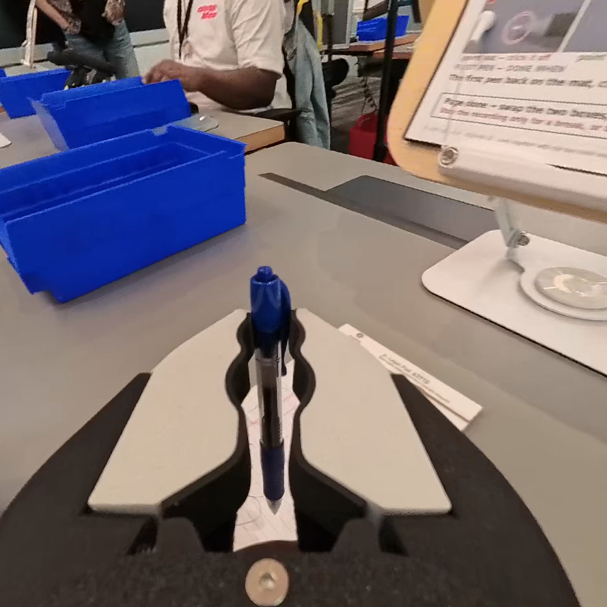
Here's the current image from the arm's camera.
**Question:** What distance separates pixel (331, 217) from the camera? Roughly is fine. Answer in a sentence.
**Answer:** The distance from the camera to pixel (331, 217) is 51 cm.

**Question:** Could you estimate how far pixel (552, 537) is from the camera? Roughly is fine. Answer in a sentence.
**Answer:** The z-distance from the camera to pixel (552, 537) is 19 cm.

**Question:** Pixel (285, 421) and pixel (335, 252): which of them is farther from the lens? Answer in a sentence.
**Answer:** Of pixel (285, 421) and pixel (335, 252), the one sitting further away is pixel (335, 252).

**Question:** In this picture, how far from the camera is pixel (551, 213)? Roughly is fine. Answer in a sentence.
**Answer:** The distance between the lens and pixel (551, 213) is 49 cm.

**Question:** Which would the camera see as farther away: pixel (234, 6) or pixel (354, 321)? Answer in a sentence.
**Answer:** Comparing pixel (234, 6) with pixel (354, 321), the object at greater depth is pixel (234, 6).

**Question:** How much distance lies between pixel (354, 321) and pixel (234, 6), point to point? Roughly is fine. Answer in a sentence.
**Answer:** The 3D distance between pixel (354, 321) and pixel (234, 6) comes to 109 cm.

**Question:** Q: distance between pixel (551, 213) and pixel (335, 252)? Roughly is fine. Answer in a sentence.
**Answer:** The distance of pixel (551, 213) from pixel (335, 252) is about 28 cm.

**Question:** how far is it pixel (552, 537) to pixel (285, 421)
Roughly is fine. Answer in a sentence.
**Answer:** The actual distance between pixel (552, 537) and pixel (285, 421) is close to 16 cm.

